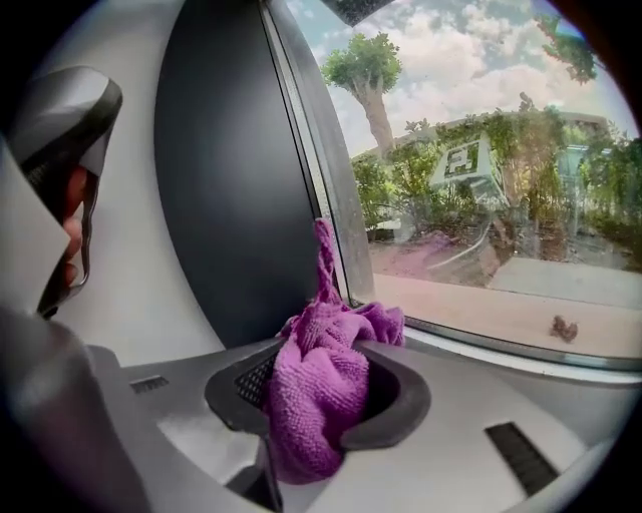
### Which is farther away in this picture, the spot at pixel (287, 165) or the cloth at (323, 386)?
spot at pixel (287, 165)

### What's the depth to the spot at pixel (284, 221) in metres? Leave out the unit.
0.122

### How far is it from the spot at pixel (303, 120) over to the cloth at (323, 386) in metres? Leave out the unit.
0.206

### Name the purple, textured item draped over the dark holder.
A cloth

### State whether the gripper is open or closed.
Can't tell; its jaws aren't clearly visible

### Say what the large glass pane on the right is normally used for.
Seeing outside and letting in light

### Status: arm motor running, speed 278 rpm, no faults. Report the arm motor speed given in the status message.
The arm motor speed is 278 rpm.

### Let me know how far beyond the spot at pixel (253, 374) the spot at pixel (288, 129) sits along the viewing direction. Give it in metres. Leave out the unit.
0.050

